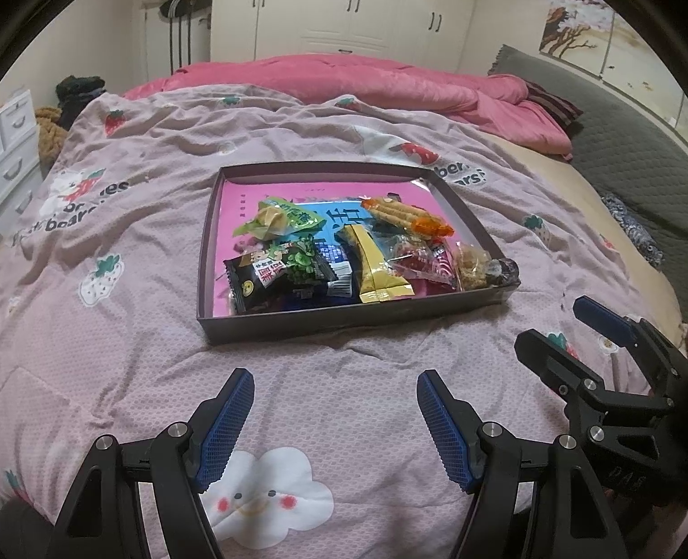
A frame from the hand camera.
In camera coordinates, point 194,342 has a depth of 18.4 centimeters.
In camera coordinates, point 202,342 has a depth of 18.6 centimeters.
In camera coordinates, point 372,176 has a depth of 37.2 centimeters.
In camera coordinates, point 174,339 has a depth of 17.9 centimeters.
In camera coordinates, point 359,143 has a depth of 43.7 centimeters.
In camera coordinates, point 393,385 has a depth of 19.7 centimeters.
